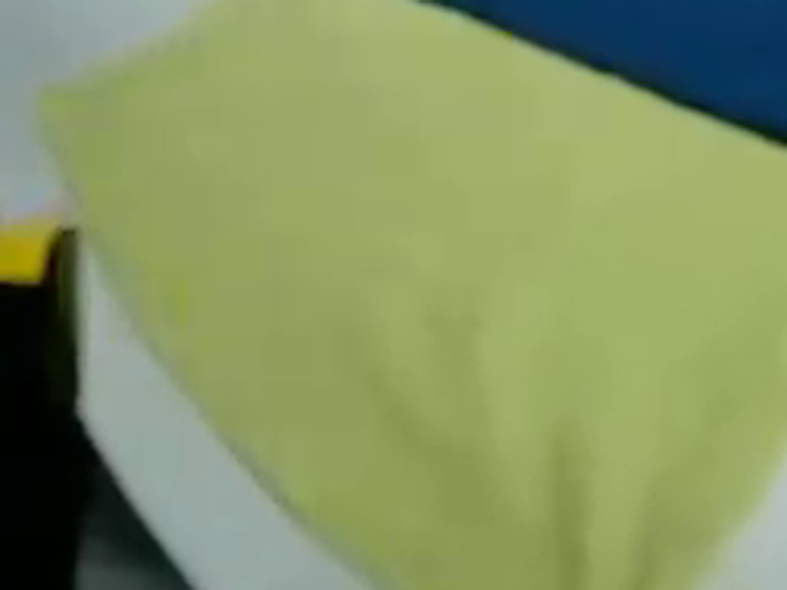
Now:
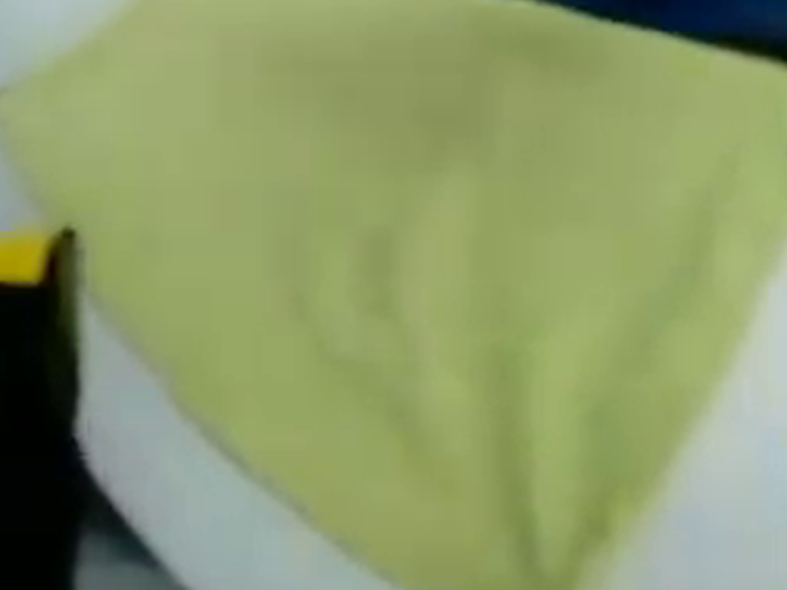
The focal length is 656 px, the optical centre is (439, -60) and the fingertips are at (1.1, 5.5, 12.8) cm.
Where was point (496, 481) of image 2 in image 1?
[550, 550]
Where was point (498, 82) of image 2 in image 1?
[572, 158]
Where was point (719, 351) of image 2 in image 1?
[772, 448]
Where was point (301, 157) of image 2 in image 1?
[366, 210]
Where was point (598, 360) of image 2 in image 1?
[658, 451]
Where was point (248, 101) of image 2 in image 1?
[314, 145]
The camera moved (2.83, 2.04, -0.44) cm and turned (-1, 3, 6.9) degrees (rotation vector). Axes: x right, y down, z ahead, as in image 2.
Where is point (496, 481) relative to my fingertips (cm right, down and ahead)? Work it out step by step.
Match in image 1: (550, 550)
Lens distortion: too large to triangulate
Depth: about 13.7 cm
Right of the camera: about 1.6 cm
Down from the camera: about 15.2 cm
Offset = (right, down, depth) - fingertips = (1.6, 15.2, 13.7) - (1.1, 5.5, 12.8) = (0.5, 9.7, 0.9) cm
Would the fingertips close on that exact spot? no
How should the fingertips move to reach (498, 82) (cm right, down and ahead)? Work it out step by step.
Match in image 1: (572, 158)
Lens distortion: too large to triangulate
Depth: about 26.6 cm
Right of the camera = (x - centre x) * depth / focal length = (498 - 439) * 26.6 / 656 = 2.4 cm
Down from the camera = (y - centre y) * depth / focal length = (82 - (-60)) * 26.6 / 656 = 5.8 cm
Offset = (right, down, depth) - fingertips = (2.4, 5.8, 26.6) - (1.1, 5.5, 12.8) = (1.3, 0.3, 13.8) cm
Would the fingertips close on that exact spot? no
